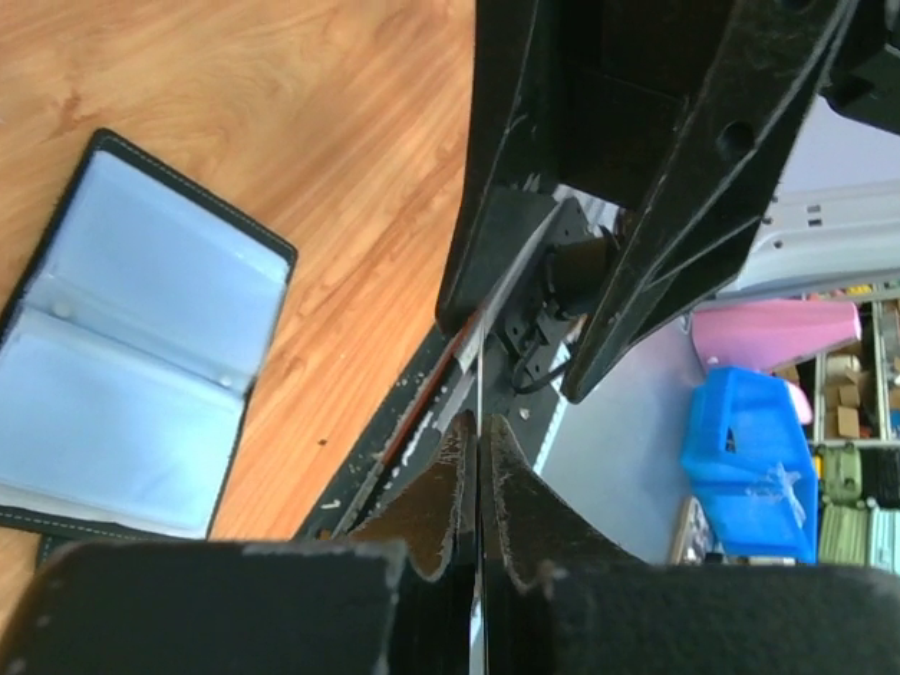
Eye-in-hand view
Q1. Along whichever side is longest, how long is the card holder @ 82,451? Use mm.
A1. Around 155 millimetres

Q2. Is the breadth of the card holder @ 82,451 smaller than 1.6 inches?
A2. No

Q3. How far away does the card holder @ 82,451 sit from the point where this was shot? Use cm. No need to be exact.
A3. Around 23 centimetres

